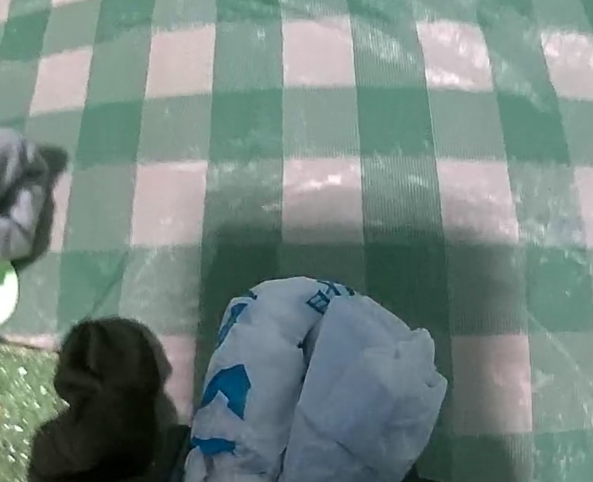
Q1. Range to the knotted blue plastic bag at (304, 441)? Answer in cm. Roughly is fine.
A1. roughly 8 cm

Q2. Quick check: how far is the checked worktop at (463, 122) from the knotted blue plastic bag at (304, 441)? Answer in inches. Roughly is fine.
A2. roughly 6 in

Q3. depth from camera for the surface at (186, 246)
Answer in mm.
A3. roughly 179 mm

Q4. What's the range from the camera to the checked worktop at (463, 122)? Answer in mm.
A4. roughly 188 mm

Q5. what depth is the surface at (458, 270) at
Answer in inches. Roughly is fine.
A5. roughly 7 in

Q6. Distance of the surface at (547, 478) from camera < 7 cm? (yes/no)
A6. no

